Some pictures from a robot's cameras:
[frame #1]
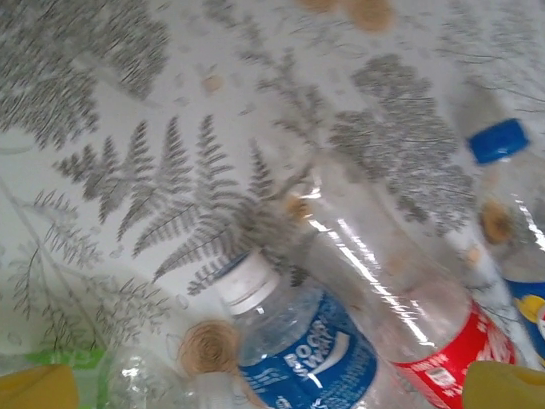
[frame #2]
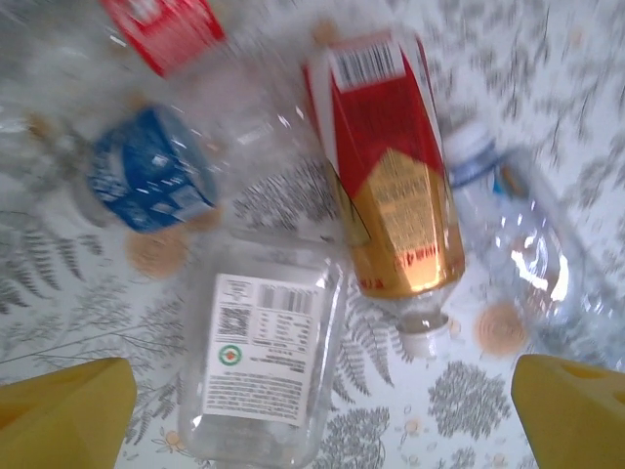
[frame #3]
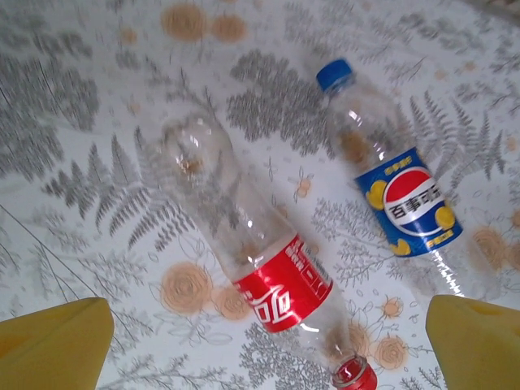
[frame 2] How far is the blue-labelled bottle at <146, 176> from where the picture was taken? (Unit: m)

0.195 m

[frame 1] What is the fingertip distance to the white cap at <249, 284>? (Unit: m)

0.099 m

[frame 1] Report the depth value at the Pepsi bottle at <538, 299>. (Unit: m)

0.241 m

